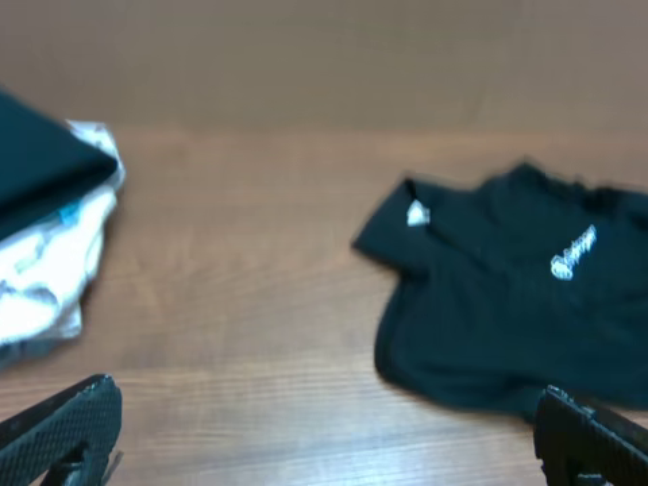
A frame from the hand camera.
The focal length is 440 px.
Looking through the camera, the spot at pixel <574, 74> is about six hundred thirty-four millimetres away.
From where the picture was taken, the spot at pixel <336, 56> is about five hundred sixty-one millimetres away.
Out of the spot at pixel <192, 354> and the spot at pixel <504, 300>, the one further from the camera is the spot at pixel <504, 300>.
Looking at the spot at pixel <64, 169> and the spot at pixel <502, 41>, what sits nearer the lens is the spot at pixel <64, 169>.
